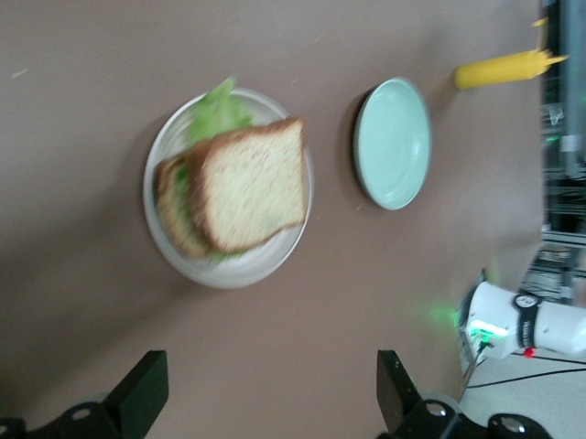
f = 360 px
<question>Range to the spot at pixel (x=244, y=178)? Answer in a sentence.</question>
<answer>It's 0.317m away.</answer>
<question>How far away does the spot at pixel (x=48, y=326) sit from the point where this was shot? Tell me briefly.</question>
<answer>Roughly 0.284m from the viewpoint.</answer>
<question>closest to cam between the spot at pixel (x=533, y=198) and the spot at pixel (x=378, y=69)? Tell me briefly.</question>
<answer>Looks like the spot at pixel (x=378, y=69).</answer>
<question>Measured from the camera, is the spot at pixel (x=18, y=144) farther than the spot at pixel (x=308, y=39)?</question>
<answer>no</answer>
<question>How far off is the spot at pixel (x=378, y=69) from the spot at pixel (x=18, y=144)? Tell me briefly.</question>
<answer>0.475m or so.</answer>
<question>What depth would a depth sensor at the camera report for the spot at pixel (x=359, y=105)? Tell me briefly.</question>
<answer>Somewhere near 0.525m.</answer>
